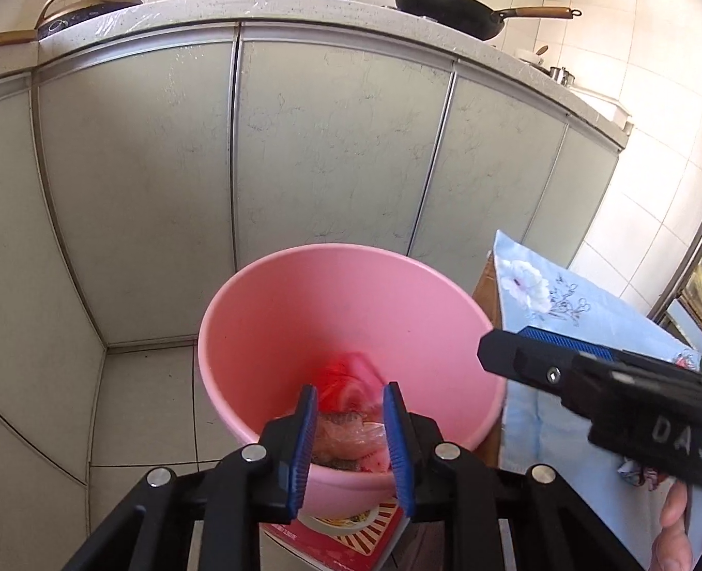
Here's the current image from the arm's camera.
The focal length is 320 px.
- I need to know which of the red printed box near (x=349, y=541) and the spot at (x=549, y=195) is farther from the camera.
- the spot at (x=549, y=195)
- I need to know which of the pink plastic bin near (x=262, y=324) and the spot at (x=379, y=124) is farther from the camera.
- the spot at (x=379, y=124)
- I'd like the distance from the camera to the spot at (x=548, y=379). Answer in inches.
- 3.7 in
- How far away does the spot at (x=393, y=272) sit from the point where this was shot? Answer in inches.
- 12.0 in
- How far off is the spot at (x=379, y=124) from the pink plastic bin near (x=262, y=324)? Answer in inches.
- 17.3 in
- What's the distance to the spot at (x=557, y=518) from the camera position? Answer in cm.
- 4.5 cm
